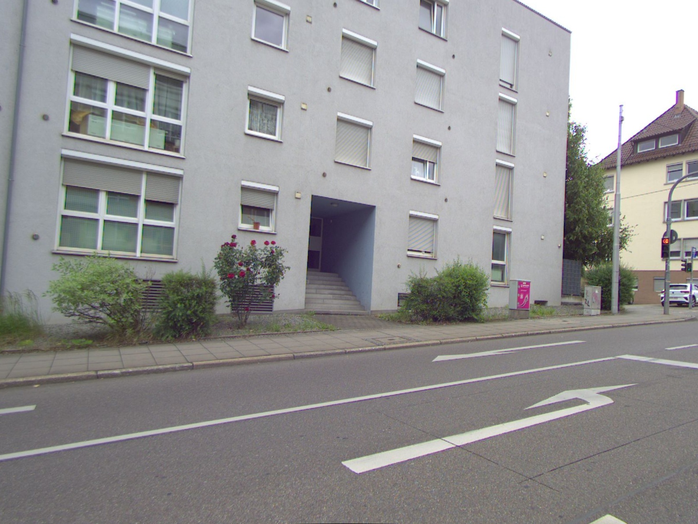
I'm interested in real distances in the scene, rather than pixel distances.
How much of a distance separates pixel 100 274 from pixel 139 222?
9.82 feet

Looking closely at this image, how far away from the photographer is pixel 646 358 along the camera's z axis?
7729mm

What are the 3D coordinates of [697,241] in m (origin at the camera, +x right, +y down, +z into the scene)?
(26.02, -1.48, 32.08)

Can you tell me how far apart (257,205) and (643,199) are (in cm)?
3445

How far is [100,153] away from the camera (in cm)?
1077

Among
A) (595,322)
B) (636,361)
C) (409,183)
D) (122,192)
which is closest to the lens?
(636,361)

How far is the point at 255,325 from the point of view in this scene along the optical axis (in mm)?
10703

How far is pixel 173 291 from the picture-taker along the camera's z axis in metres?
9.18

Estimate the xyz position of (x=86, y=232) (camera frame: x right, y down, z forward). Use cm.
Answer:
(-662, -70, 1083)

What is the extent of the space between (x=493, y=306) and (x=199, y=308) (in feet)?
38.6

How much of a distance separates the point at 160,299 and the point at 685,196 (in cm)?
3860

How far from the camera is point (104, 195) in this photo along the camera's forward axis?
11092 millimetres

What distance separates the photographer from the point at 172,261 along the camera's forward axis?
38.2ft

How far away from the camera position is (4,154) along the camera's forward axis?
385 inches

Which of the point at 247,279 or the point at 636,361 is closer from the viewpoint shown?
the point at 636,361

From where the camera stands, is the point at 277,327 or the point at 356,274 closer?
the point at 277,327

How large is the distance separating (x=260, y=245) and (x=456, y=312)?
6.36 metres

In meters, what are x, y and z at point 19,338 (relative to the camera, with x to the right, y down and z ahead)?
(-6.25, 1.39, 8.15)

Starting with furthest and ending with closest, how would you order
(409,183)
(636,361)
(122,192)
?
(409,183)
(122,192)
(636,361)

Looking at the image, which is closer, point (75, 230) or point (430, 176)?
point (75, 230)

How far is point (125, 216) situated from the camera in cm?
1124

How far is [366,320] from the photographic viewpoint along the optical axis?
12.4 m

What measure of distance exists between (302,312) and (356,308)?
7.74 feet
